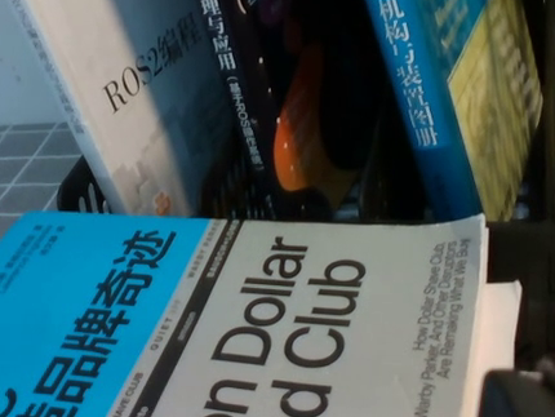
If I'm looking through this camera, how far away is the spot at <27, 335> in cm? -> 32.7 cm.
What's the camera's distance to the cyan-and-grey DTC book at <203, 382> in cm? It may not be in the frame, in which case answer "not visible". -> 29.3 cm.
